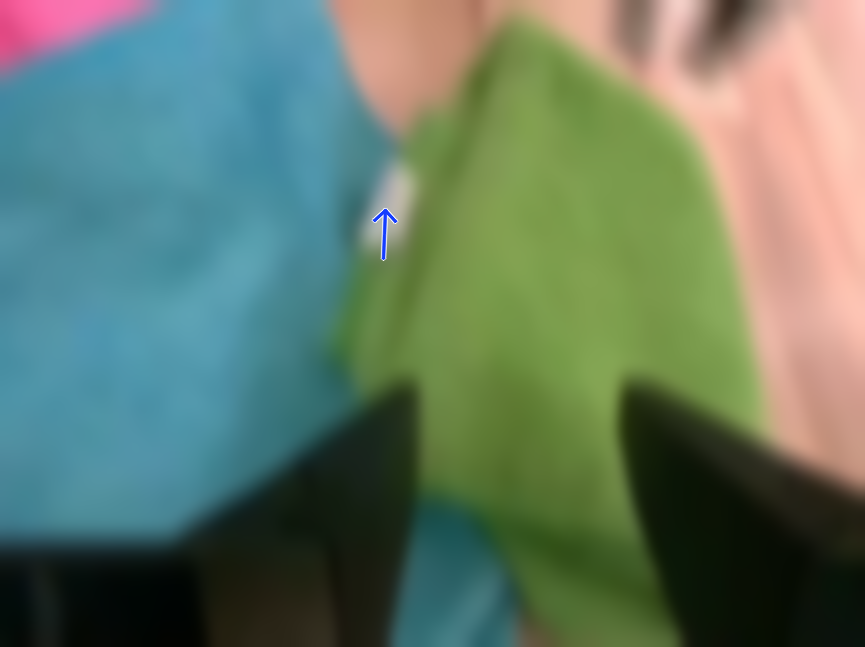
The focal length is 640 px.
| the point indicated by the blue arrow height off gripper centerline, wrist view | 1.8 cm up |
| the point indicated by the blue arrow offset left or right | 3.2 cm left |
